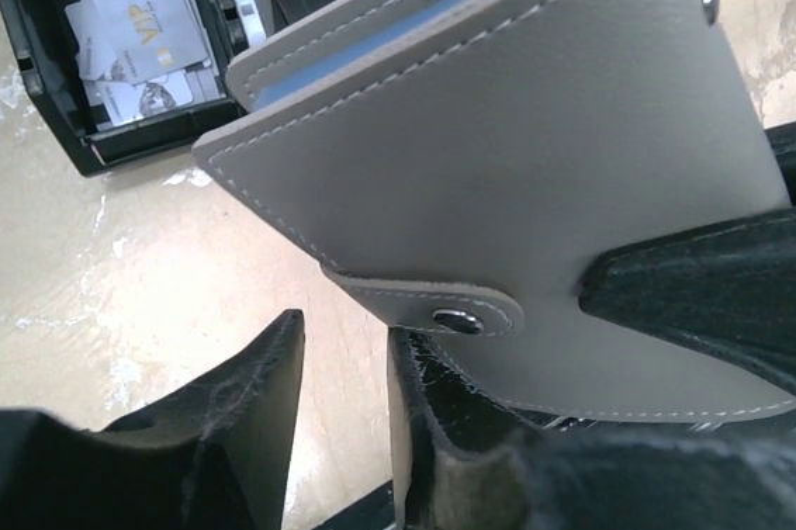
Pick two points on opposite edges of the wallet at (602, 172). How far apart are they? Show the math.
True span ≈ 7.1 cm
Opposite edges: (325, 270), (756, 118)
Apparent span = √((756 - 325)² + (270 - 118)²) = 457 px
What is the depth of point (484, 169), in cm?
7.4
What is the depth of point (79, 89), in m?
0.351
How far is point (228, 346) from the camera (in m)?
0.380
